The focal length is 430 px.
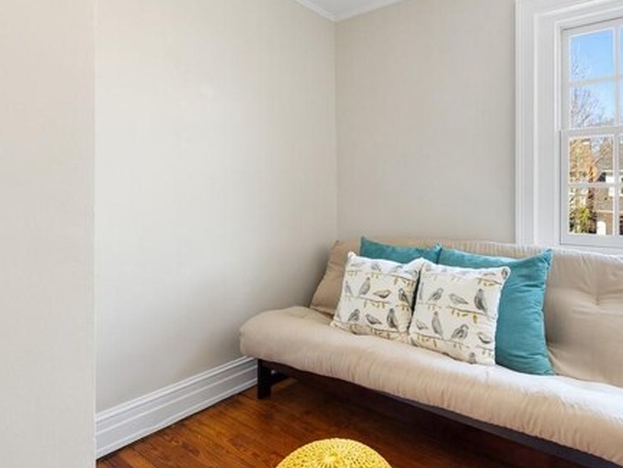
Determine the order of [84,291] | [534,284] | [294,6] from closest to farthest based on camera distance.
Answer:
[84,291] → [534,284] → [294,6]

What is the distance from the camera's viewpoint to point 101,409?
1977 mm

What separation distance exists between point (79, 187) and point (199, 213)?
1.59 metres

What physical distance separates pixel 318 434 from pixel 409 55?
225 cm

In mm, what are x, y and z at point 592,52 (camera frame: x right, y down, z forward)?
(1518, -980, 2147)

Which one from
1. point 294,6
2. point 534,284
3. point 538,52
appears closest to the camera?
point 534,284

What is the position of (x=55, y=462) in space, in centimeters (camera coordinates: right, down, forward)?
(-39, 35, 70)

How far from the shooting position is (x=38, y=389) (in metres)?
0.68

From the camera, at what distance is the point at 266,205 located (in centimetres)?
263

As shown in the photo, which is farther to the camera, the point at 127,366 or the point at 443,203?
the point at 443,203

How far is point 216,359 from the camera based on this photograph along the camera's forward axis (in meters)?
2.44

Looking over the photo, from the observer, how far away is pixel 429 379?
1649mm

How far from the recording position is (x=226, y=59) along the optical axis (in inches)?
93.7

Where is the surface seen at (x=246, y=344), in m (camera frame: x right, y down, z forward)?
(-0.33, 0.57, 2.28)

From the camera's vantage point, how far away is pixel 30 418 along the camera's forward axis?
676 millimetres

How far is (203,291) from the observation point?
92.3 inches

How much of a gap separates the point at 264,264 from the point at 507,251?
140cm

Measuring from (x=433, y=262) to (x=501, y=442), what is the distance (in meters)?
0.92

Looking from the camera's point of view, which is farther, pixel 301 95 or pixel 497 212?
pixel 301 95

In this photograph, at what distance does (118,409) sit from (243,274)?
887 millimetres

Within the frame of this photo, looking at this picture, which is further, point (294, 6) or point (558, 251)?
point (294, 6)

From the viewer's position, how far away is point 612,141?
211 centimetres

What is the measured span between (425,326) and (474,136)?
1.20m
